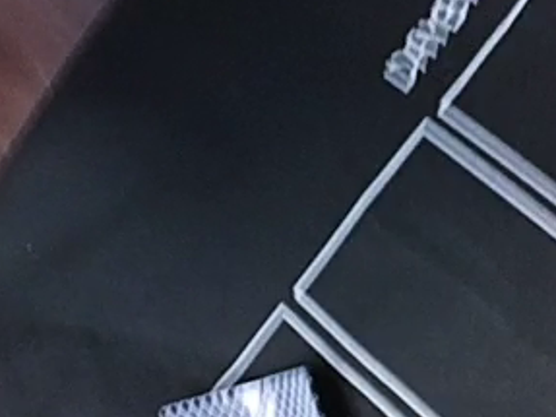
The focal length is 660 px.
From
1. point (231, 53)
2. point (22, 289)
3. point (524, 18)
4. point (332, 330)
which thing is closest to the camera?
point (524, 18)

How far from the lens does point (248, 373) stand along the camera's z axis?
0.222m

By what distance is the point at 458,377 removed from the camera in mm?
189

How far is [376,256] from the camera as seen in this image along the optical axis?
0.205 meters

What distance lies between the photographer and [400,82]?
0.208m

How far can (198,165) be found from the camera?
241mm

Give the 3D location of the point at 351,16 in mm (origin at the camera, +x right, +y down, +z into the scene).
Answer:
(25, -66, 219)

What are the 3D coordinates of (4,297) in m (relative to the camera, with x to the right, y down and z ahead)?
(-0.123, 0.040, 0.278)

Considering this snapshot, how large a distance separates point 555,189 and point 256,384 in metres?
0.115

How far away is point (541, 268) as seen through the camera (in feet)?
0.591

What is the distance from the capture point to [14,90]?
0.307 m

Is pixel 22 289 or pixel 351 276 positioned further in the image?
pixel 22 289

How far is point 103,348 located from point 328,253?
4.04 inches

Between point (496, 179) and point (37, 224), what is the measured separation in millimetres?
191

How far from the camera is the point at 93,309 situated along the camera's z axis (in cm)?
25.6

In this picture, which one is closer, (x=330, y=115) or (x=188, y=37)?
(x=330, y=115)

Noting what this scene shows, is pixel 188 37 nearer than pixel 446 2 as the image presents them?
No

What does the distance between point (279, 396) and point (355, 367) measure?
2.8cm

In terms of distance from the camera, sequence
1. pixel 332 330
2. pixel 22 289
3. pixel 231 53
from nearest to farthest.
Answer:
pixel 332 330, pixel 231 53, pixel 22 289

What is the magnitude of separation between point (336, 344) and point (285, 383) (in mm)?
22

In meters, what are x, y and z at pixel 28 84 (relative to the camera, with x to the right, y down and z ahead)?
(-0.122, -0.058, 0.302)

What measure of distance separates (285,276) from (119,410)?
0.090 metres

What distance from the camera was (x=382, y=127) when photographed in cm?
20.9
